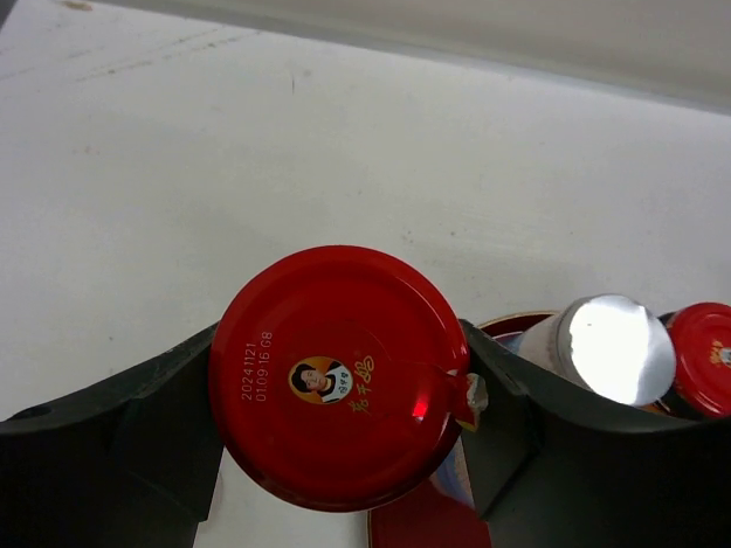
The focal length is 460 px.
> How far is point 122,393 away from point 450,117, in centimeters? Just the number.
43.6
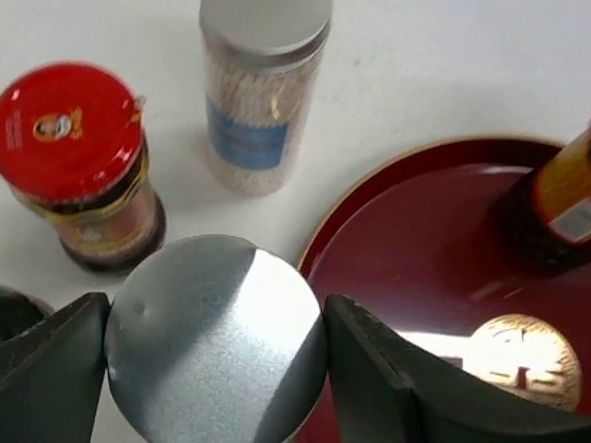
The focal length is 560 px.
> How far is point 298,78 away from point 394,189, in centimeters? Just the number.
14.4
